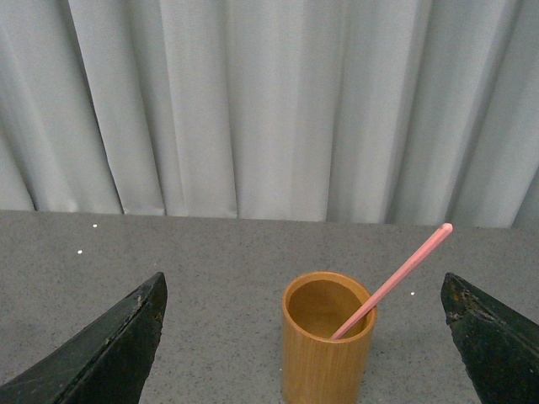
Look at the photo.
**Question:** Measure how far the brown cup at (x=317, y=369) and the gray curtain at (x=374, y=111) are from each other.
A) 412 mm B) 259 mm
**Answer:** A) 412 mm

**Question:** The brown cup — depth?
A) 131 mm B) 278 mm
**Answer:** B) 278 mm

